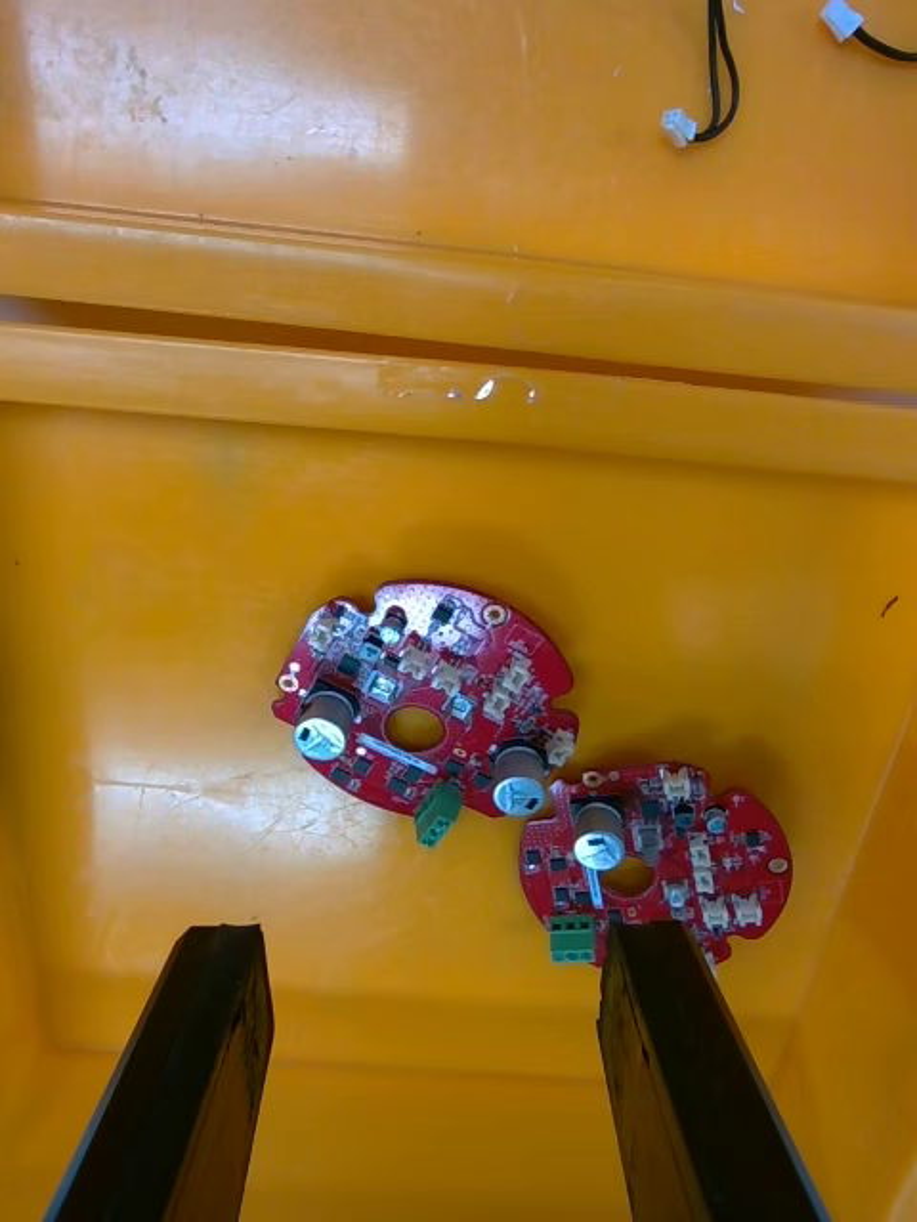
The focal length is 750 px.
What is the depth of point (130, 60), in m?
0.18
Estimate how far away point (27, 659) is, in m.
0.24
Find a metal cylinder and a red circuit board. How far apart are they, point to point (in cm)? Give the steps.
Metal cylinder: pixel (516, 778), depth ≈ 22.9 cm
Red circuit board: pixel (705, 875), depth ≈ 25.1 cm
Offset in the image plane ≈ 7.7 cm
Depth offset = 25.1 − 22.9 = 2.2 cm
Total distance = √(offset in the image plane² + depth offset²) = √(7.7² + 2.2²) = 8.0 cm
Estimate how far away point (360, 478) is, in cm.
21.8
